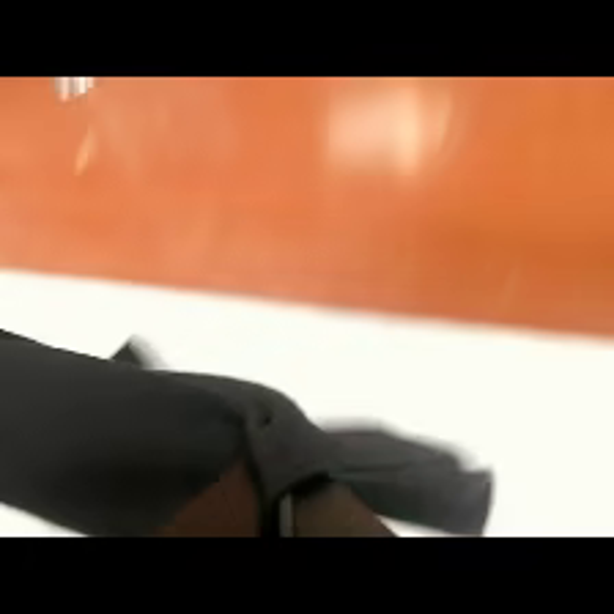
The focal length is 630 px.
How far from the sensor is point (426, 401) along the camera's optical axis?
652 millimetres

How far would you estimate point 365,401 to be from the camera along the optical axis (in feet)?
2.21

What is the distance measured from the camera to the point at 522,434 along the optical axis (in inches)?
23.79

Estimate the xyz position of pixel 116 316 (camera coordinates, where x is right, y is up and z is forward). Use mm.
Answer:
(-205, 34, 856)

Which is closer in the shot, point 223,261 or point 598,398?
point 598,398

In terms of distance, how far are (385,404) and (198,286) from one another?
1.023 ft

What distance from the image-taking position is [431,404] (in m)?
0.65

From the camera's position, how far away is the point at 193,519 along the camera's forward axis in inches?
5.48

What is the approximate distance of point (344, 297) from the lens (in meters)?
0.77

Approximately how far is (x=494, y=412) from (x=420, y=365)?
9.0 cm

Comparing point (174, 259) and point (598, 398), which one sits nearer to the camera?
point (598, 398)

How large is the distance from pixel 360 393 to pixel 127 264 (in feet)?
1.29

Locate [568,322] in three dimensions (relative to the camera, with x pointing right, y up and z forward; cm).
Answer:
(30.6, 1.9, 63.8)

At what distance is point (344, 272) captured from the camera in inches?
30.18

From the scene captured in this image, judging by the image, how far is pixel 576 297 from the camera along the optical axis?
639 mm

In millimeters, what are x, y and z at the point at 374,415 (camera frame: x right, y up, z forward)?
(114, -79, 664)

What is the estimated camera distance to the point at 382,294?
2.460 ft

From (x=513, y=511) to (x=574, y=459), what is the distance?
0.241 feet

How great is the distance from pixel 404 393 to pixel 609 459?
0.20 m

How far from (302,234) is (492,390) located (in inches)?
11.35
